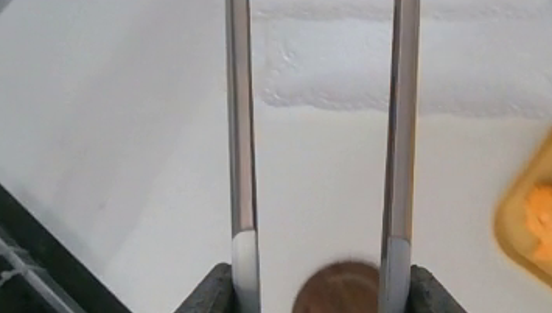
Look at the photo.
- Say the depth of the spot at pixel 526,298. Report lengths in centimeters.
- roughly 47.6 centimeters
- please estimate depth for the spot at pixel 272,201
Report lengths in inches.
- roughly 22.0 inches
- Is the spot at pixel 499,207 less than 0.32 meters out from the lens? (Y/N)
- N
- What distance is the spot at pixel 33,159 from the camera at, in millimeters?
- roughly 646 millimeters
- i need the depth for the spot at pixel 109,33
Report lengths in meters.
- roughly 0.657 meters
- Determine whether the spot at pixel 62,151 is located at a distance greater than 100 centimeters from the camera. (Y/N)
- N
